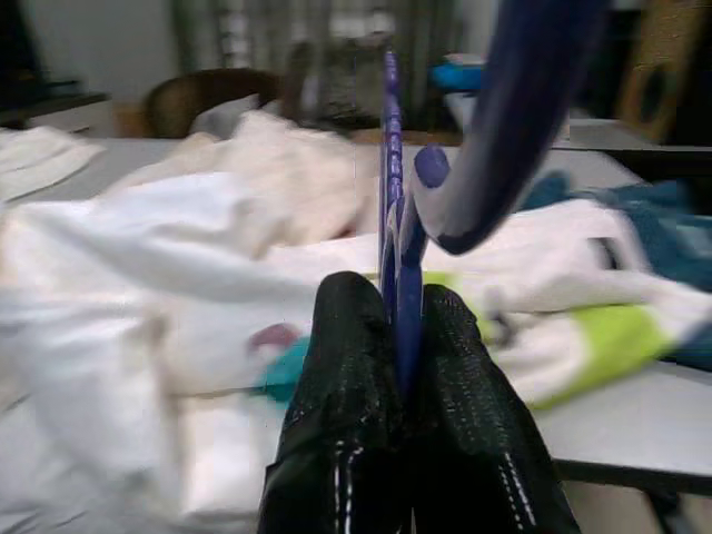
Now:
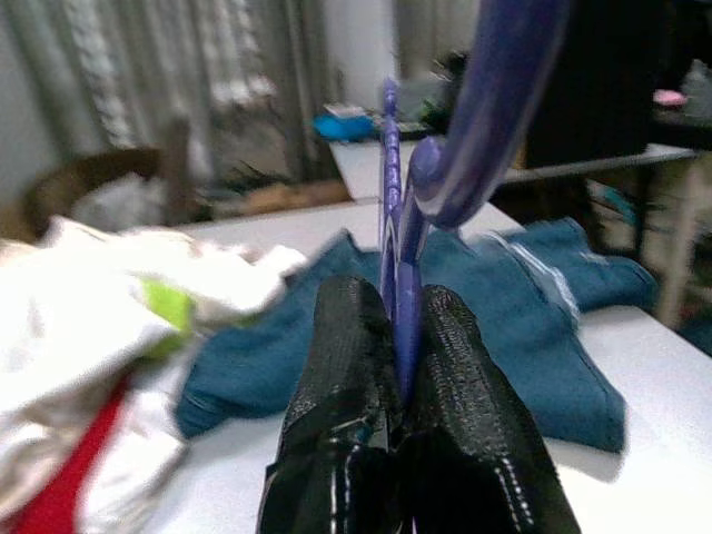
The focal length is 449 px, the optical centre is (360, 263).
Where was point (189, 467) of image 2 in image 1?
hidden
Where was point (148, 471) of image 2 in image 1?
hidden
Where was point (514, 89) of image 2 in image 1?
on the gripper
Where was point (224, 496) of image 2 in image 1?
hidden
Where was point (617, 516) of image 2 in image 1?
out of view
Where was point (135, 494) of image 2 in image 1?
hidden
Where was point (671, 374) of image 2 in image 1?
out of view
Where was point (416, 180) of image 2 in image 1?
on the gripper
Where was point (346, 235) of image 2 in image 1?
hidden
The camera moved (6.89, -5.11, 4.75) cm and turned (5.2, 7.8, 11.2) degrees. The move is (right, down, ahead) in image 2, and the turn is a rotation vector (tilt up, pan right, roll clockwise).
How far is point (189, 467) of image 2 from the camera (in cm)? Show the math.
In image 1: hidden, so can't triangulate
Depth ≈ 29.0 cm
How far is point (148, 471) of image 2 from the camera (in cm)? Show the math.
In image 1: hidden, so can't triangulate
Depth ≈ 27.4 cm
